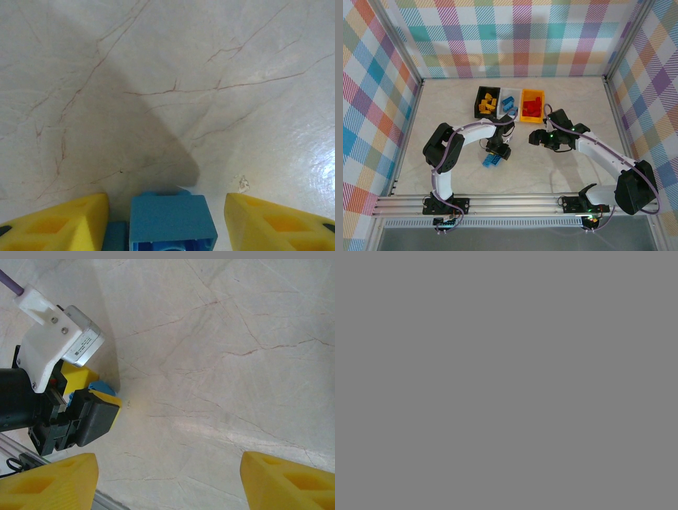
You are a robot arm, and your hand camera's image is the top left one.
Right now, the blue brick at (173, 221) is 1.8cm from the gripper tips.
